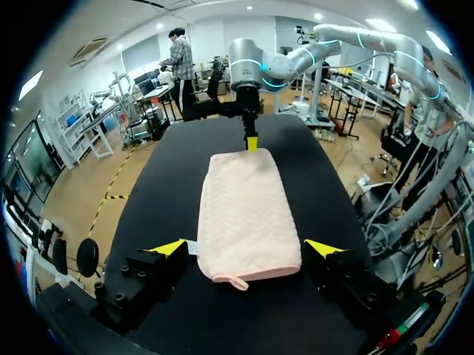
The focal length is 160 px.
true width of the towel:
8 inches.
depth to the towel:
12 inches.
